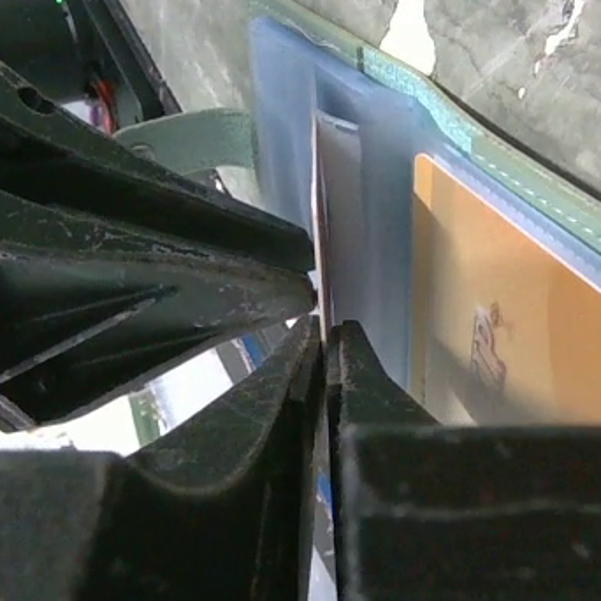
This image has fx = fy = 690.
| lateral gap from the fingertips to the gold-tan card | 31 millimetres right |
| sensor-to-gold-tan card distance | 117 millimetres |
